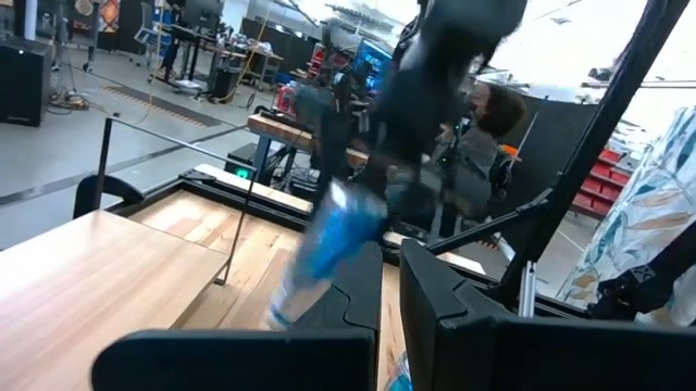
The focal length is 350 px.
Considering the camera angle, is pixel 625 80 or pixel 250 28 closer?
pixel 625 80

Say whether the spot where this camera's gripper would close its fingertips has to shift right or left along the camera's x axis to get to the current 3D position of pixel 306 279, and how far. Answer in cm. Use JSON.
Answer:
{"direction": "left", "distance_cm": 4.7}

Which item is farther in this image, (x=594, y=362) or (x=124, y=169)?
(x=124, y=169)

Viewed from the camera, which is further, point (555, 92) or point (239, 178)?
point (555, 92)

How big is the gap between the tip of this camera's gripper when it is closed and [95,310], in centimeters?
35.8

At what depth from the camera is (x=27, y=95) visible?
2885mm

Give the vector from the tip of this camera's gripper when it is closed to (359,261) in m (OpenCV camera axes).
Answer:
(-0.008, -0.004, -0.023)

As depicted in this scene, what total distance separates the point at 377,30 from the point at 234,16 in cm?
202.0

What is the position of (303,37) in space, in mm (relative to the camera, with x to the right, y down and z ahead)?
(-640, -2228, 4853)

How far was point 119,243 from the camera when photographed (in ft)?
1.453

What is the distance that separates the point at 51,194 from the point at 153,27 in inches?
150.01

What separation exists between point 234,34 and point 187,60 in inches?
33.45

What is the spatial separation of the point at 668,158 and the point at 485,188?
8.713ft

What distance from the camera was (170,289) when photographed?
1.320 ft

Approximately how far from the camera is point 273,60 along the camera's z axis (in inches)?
197.78

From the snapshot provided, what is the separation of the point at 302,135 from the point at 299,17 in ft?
12.261

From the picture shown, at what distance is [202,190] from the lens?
75.5 centimetres

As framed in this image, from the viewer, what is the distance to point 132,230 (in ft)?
1.568

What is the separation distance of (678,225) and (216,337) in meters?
2.518

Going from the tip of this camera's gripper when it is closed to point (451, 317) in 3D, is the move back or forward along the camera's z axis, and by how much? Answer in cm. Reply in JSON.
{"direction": "back", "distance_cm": 4.9}

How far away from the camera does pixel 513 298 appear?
2.462 ft

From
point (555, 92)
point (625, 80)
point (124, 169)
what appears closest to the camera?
point (625, 80)

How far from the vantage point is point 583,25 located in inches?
166.74

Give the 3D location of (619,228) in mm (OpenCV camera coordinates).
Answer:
(1808, 204, 2340)

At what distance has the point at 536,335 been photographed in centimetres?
3.6

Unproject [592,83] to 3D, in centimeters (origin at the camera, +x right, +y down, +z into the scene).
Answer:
(300.6, -143.4, 432.9)

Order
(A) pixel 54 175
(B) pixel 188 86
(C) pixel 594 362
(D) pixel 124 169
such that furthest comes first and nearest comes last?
(B) pixel 188 86, (D) pixel 124 169, (A) pixel 54 175, (C) pixel 594 362
